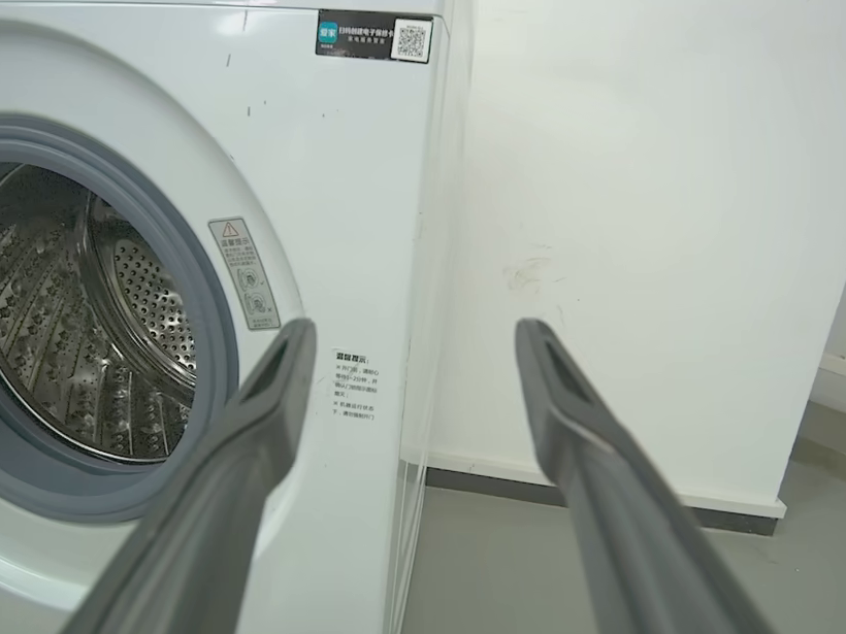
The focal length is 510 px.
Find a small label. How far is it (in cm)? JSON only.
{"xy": [229, 231], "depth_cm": 35.3}
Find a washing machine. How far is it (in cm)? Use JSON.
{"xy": [105, 141], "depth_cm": 35.0}
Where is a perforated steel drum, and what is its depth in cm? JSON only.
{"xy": [83, 329], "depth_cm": 78.2}
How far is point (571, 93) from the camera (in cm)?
85.8
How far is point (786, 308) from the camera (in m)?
0.89
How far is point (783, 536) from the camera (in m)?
0.98
